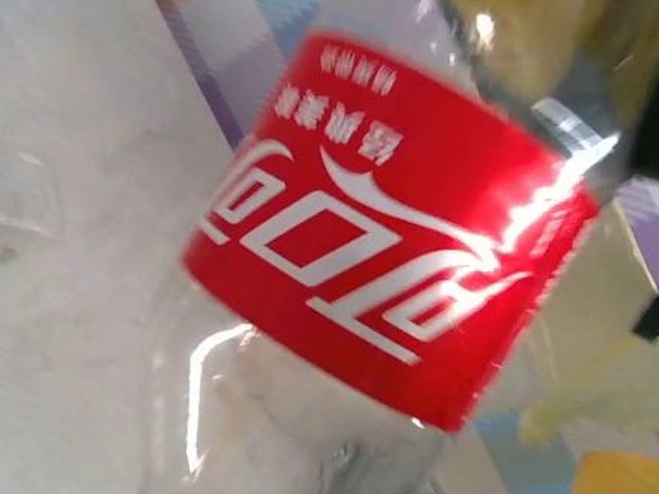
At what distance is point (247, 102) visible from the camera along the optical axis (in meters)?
0.693

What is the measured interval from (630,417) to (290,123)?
386mm

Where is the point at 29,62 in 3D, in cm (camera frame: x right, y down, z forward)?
(-21.7, -13.3, 41.1)

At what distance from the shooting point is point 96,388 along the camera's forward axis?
1.146 ft

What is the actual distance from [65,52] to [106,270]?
18.6 cm

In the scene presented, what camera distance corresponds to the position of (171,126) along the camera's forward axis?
544 mm

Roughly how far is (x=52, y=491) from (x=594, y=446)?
56.6 cm

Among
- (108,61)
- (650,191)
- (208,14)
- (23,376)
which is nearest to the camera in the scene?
(23,376)

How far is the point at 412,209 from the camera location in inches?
3.52

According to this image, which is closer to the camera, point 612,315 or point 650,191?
point 612,315

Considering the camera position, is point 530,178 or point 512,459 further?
point 512,459

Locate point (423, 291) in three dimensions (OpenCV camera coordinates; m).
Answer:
(0.014, 0.007, 0.091)

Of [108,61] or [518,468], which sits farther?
[518,468]

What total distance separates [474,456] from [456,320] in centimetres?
70.1

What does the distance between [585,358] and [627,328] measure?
3.0 centimetres

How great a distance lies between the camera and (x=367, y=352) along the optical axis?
0.299ft

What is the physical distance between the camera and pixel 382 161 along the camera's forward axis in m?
0.090

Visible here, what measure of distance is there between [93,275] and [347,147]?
0.337 meters

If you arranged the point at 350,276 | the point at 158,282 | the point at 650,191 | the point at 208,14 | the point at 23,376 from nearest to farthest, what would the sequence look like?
the point at 350,276
the point at 23,376
the point at 158,282
the point at 650,191
the point at 208,14

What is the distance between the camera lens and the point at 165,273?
453 mm

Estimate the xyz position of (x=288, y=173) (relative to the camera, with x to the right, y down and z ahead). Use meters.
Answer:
(-0.007, -0.011, 0.093)

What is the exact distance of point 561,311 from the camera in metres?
0.359

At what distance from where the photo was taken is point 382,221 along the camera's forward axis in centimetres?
9.0
